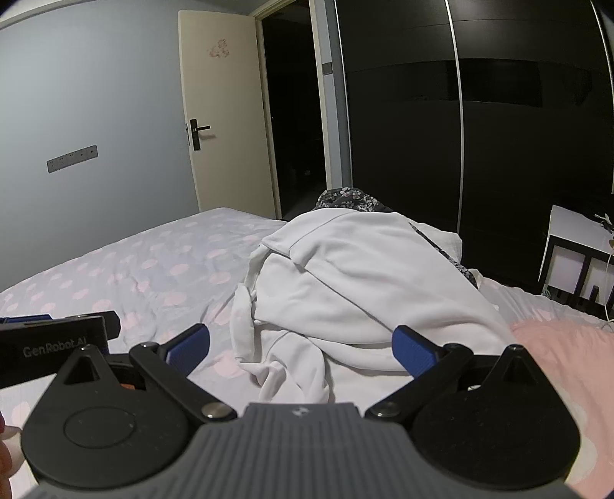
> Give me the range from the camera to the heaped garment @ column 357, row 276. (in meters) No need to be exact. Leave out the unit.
0.46
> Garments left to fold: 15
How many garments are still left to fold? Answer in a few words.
15 garments
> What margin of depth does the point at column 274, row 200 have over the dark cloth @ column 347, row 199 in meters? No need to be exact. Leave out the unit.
2.02
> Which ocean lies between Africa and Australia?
The Indian Ocean lies between Africa and Australia.
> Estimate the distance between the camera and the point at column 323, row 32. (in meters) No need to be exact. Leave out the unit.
1.55
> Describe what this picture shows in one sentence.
A robot gripper is in front of a bed with a crumpled pile of cloth on it, with an open door and tall glossy panels in the background.
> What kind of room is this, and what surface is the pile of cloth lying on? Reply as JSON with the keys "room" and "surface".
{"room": "bedroom", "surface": "bed"}
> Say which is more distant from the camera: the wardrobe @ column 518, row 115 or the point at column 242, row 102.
point at column 242, row 102
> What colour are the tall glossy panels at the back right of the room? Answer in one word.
Black
